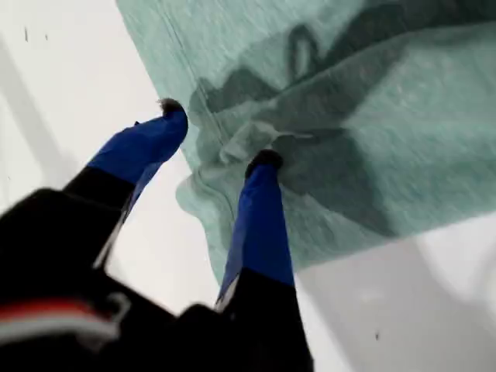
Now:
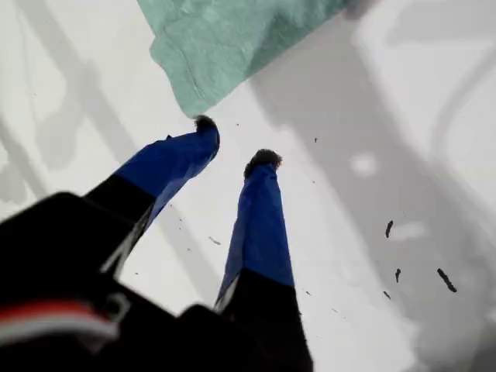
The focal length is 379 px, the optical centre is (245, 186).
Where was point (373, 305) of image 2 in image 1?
out of view
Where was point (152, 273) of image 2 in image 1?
out of view
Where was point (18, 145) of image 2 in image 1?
out of view
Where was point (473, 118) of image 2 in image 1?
out of view
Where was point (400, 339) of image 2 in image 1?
out of view
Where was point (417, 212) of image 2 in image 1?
out of view
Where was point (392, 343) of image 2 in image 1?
out of view
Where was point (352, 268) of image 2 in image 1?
out of view
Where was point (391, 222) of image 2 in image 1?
out of view
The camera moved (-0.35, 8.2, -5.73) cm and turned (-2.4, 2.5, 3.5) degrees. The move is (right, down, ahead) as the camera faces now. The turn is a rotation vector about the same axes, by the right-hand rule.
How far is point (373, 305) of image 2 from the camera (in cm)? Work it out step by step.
Match in image 1: out of view, so can't triangulate
Depth by eye ≈ 24.5 cm
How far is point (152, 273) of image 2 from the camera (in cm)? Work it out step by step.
Match in image 1: out of view, so can't triangulate
Depth by eye ≈ 36.3 cm
